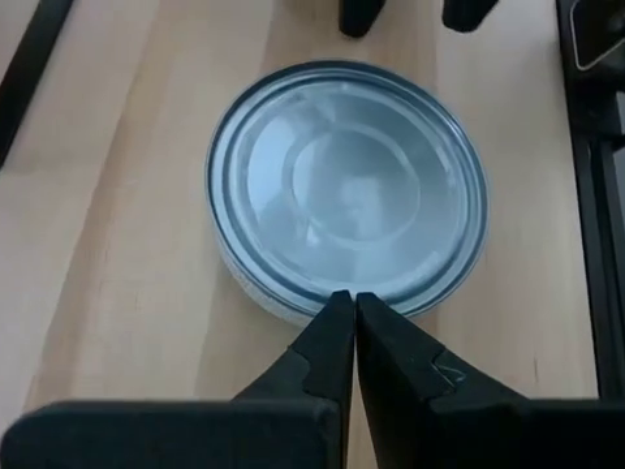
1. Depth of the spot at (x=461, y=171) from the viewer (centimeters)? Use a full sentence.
The depth of the spot at (x=461, y=171) is 12.6 cm.
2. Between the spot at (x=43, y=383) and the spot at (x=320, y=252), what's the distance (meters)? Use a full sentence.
The spot at (x=43, y=383) and the spot at (x=320, y=252) sit about 0.085 m from each other.
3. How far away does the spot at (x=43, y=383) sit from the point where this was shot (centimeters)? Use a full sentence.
The distance from the camera to the spot at (x=43, y=383) is 11.6 cm.
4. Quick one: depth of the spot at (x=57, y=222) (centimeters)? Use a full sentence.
The spot at (x=57, y=222) appears at a camera distance of 13.0 cm.
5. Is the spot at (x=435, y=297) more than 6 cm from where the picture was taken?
yes
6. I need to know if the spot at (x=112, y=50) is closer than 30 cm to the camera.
yes
